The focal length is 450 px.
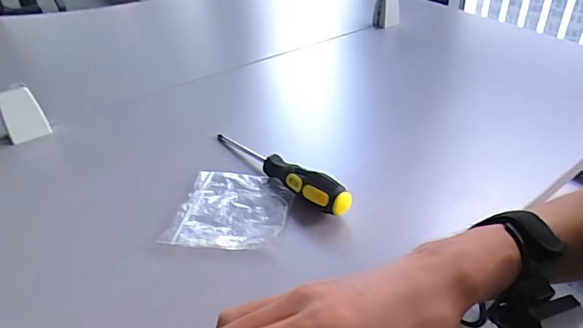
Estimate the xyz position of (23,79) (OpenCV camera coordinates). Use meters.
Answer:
(-0.666, -0.211, 1.195)

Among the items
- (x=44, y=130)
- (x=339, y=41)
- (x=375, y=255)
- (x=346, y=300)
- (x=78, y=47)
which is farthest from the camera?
(x=78, y=47)

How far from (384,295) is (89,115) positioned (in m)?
1.297

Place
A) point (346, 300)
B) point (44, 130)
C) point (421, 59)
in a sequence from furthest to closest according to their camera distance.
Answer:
point (421, 59)
point (44, 130)
point (346, 300)

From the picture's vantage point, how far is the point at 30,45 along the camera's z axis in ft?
3.658

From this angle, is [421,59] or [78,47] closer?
[421,59]

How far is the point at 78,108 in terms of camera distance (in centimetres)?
131.4

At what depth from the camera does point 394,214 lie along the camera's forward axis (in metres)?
1.053

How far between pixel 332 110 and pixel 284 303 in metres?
0.717

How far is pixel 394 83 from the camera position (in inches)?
35.56

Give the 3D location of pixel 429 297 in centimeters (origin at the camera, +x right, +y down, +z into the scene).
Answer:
(7.2, 6.9, 22.5)

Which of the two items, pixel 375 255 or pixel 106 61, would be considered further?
pixel 106 61

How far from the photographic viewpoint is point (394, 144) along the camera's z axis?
994 mm

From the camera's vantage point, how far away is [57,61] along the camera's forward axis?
118.8 centimetres

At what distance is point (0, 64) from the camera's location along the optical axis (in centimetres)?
115.0

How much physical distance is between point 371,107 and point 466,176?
0.353 metres

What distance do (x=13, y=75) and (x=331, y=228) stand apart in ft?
3.589

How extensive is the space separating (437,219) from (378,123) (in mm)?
319

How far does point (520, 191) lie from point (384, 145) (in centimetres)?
41.5

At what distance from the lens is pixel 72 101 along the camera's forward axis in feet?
4.232

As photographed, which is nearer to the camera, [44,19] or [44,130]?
[44,130]

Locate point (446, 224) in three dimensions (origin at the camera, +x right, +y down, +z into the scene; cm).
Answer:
(39.0, 15.2, 109.1)

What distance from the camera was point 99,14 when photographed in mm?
1098
